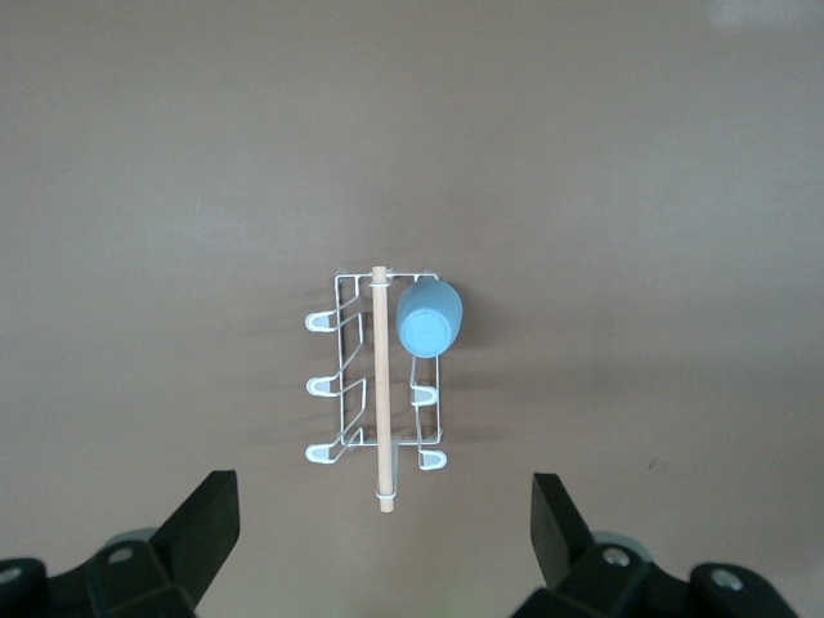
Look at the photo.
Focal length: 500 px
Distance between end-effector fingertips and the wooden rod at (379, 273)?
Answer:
About 33.2 cm from the wooden rod at (379, 273).
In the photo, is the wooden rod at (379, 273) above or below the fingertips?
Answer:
The wooden rod at (379, 273) appears above the fingertips in the photo.
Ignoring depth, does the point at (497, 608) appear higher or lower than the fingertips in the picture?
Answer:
In the picture, the point at (497, 608) appears lower than the fingertips.
